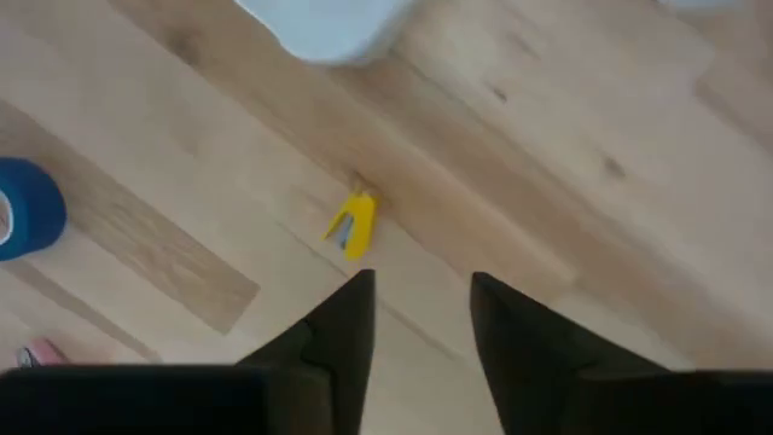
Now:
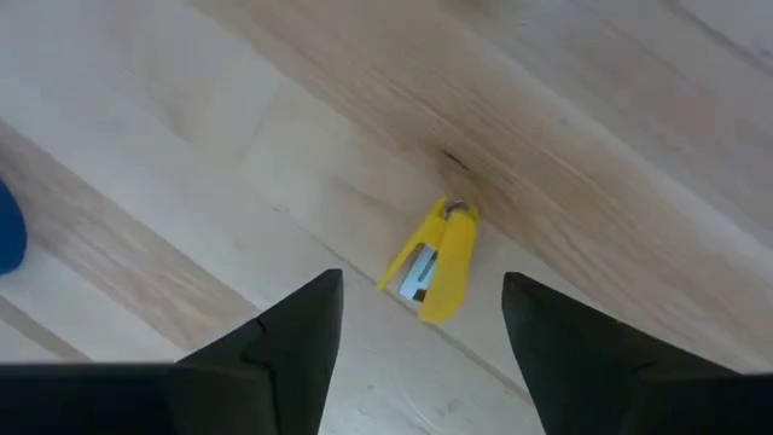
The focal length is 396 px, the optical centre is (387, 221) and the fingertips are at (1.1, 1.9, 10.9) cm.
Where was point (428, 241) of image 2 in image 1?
[348, 209]
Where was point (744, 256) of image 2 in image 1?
[507, 231]
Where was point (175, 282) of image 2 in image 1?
[178, 253]
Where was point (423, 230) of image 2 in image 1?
[345, 204]
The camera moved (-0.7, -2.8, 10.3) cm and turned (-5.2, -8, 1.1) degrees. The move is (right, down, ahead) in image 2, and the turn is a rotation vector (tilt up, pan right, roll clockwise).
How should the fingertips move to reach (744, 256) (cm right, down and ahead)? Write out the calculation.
Same point in image 1: (507, 231)
Lens distortion: small
With the camera's turn undone = (507, 231) rotated by (5.2, 8, -1.1) degrees = (571, 192)
Parallax in x = 571 − 744 = -173 px
Pixels from centre = 571 − 387 = 184 px
Depth = (focal length × move right − pixels from centre × move ahead) / parallax = (396 × (-0.7) − 184 × 10.3) / (-173) = (-277.2 − 1895.2) / (-173) = -2172.4 / (-173) = 12.6 cm
Right of the camera = (x − centre x) × depth / focal length = (744 − 387) × 12.6 / 396 = 11.4 cm
Down from the camera = (y − centre y) × depth / focal length = (256 − 221) × 12.6 / 396 = 1.1 cm
From the fingertips = (right, down, depth) − fingertips = (11.4, 1.1, 12.6) − (1.1, 1.9, 10.9) = (10.3, -0.8, 1.7) cm
Between the fingers? no
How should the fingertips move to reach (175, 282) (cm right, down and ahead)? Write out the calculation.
Same point in image 1: (178, 253)
Lens distortion: small
With the camera's turn undone = (178, 253) rotated by (5.2, 8, -1.1) degrees = (245, 219)
Parallax in x = 245 − 175 = 70 px
Pixels from centre = 245 − 387 = -142 px
Depth = (focal length × move right − pixels from centre × move ahead) / parallax = (396 × (-0.7) − (-142) × 10.3) / 70 = (-277.2 − (-1462.6)) / 70 = 1185.4 / 70 = 16.9 cm
Right of the camera = (x − centre x) × depth / focal length = (175 − 387) × 16.9 / 396 = -9.0 cm
Down from the camera = (y − centre y) × depth / focal length = (282 − 221) × 16.9 / 396 = 2.6 cm
From the fingertips = (right, down, depth) − fingertips = (-9.0, 2.6, 16.9) − (1.1, 1.9, 10.9) = (-10.1, 0.7, 6.0) cm
Between the fingers? no
